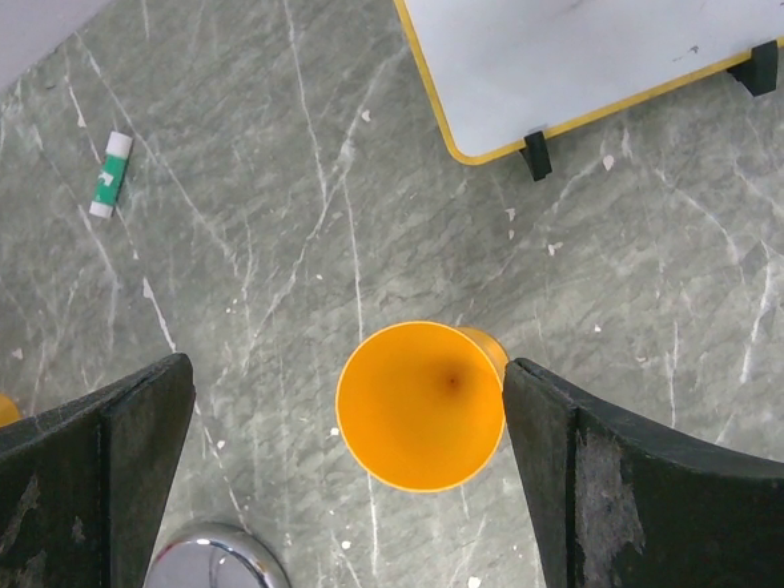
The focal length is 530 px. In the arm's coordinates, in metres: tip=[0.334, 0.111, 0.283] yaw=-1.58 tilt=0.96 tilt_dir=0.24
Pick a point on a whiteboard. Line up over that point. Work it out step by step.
Whiteboard: at (515, 63)
Spot straight below the gripper: (443, 347)
Offset right in the image ≈ 0.033 m
Offset up in the image ≈ 0.185 m
Image right, in the arm's axes = (cos(yaw), sin(yaw)) = (cos(-1.58), sin(-1.58)) = (-0.009, -1.000)
Image up, in the arm's axes = (-sin(yaw), cos(yaw)) = (1.000, -0.009)
Move = offset right × image right + offset up × image up = 0.033 × (-0.009, -1.000) + 0.185 × (1.000, -0.009) = (0.185, -0.035) m
Goal = tip + move = (0.334, 0.111) + (0.185, -0.035) = (0.519, 0.076) m
Distance to move = √(0.185² + (-0.035)²) = 0.188 m
Lined up before the move (within 0.02 m)? 0.188 ≥ 0.02, so no
